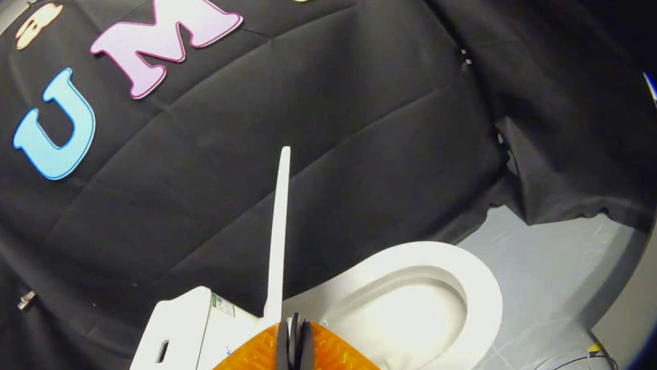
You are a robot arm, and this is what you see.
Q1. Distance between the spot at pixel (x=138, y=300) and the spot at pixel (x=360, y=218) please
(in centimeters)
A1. ~81.3 centimeters

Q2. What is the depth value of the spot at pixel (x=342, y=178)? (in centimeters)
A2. ~76.4 centimeters

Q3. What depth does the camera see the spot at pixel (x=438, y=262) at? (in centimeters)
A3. ~46.5 centimeters

